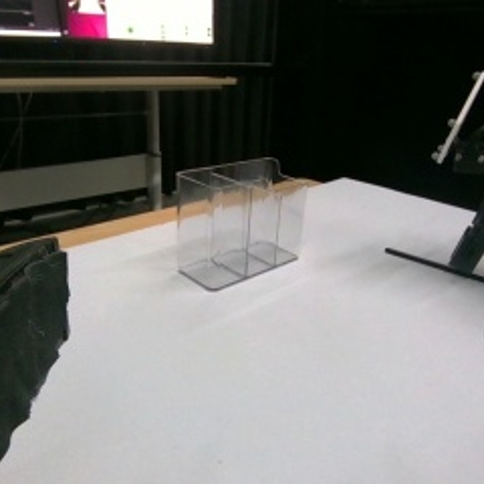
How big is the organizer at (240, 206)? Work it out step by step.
Real span ≈ 12.5 cm
Opposite edges: (243, 162), (243, 279)
Apparent span = 279 − 162 = 117 px
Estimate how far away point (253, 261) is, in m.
0.438
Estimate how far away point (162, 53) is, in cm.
213.0
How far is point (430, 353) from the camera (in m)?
0.340
